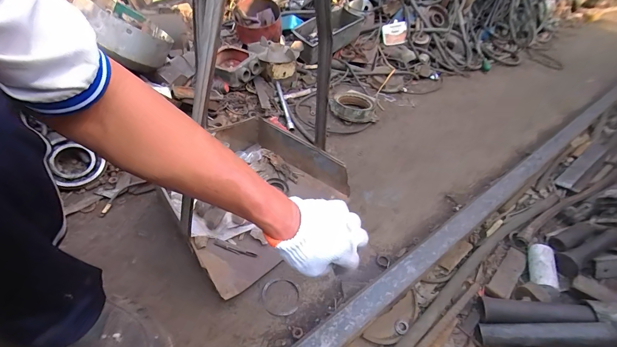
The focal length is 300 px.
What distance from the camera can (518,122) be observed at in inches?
39.47

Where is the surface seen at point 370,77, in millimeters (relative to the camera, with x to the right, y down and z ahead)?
(239, -366, 1136)

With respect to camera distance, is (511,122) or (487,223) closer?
(487,223)

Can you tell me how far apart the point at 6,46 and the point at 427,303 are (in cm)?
59.7

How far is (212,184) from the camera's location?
33.0 cm

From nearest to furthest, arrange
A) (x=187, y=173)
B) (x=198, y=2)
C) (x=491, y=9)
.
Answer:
1. (x=187, y=173)
2. (x=198, y=2)
3. (x=491, y=9)

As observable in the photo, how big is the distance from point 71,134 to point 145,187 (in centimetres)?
38.5

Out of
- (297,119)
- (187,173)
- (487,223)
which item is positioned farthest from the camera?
(297,119)

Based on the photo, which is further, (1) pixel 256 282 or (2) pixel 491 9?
(2) pixel 491 9

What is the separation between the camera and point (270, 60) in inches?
39.57

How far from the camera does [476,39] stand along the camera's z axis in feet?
4.840

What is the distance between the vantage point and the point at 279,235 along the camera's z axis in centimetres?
34.6

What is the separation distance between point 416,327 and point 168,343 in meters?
0.382

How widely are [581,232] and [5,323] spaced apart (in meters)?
1.008

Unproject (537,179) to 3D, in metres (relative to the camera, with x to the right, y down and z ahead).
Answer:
(0.605, 0.016, 0.786)

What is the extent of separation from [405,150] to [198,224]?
591 mm

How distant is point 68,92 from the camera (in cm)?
23.7

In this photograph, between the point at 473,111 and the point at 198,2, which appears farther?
the point at 473,111

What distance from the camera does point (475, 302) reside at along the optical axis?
53.9cm

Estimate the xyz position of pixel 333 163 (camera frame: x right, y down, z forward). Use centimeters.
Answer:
(6.0, -2.3, 69.5)

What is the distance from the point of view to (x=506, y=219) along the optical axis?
0.685 m

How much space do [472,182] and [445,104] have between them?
0.361m

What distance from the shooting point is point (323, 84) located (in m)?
0.591
